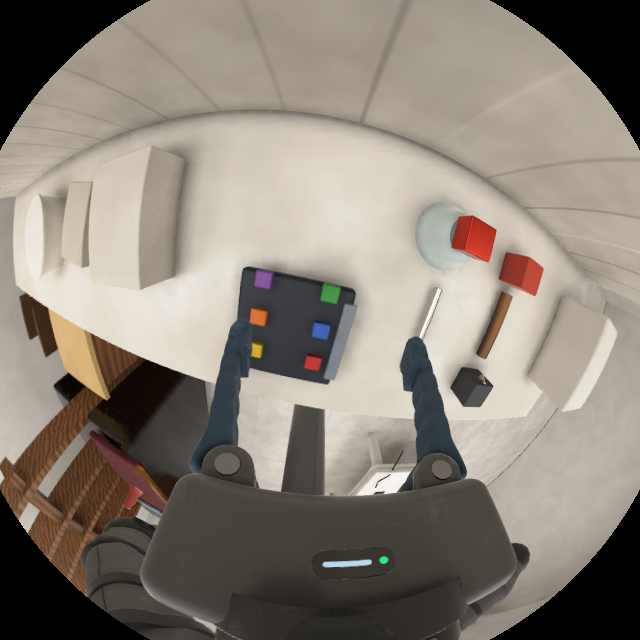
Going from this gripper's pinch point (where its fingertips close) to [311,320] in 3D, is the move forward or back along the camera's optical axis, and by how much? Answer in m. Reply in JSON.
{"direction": "forward", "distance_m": 0.164}

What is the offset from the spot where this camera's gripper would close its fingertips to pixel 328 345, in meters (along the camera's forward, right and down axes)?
(0.180, 0.006, 0.021)

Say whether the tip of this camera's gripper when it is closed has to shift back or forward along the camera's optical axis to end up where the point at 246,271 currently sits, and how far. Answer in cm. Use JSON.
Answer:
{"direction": "forward", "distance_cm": 13.7}

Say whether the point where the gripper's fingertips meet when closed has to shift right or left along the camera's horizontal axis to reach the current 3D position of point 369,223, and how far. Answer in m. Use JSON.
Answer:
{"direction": "right", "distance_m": 0.068}

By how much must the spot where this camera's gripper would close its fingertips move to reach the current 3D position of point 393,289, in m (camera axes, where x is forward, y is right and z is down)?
(0.169, 0.114, -0.071)

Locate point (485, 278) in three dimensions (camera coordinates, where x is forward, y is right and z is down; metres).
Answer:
(0.329, 0.317, -0.079)

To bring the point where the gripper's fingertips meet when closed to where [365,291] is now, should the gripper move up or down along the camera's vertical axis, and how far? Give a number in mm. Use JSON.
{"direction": "up", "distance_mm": 67}

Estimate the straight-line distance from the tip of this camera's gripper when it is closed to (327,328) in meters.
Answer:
0.16

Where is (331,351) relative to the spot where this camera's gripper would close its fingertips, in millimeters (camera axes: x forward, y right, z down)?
(177, 11, 31)

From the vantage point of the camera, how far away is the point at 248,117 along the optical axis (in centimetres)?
23.7

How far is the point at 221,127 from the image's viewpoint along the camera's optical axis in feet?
0.79

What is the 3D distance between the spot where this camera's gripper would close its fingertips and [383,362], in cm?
25.4

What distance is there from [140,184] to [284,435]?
2.01 metres

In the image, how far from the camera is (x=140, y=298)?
0.35 metres

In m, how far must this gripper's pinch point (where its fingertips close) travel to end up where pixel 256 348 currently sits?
0.21

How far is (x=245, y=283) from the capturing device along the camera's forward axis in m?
0.32

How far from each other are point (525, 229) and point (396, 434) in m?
1.96

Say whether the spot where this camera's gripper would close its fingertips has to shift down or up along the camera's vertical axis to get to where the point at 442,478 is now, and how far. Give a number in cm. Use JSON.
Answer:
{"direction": "down", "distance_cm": 3.6}

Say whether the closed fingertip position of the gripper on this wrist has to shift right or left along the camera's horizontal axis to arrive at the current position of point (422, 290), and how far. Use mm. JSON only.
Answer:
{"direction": "right", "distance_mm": 168}

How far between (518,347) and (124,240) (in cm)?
82.8
